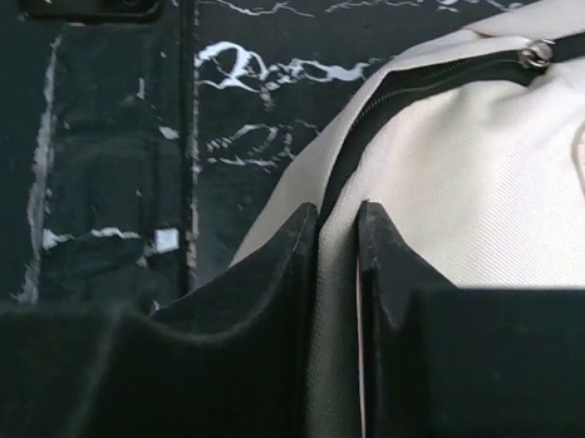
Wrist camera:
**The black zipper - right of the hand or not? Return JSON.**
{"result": true}

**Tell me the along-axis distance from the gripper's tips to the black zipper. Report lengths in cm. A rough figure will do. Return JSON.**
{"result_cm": 6}

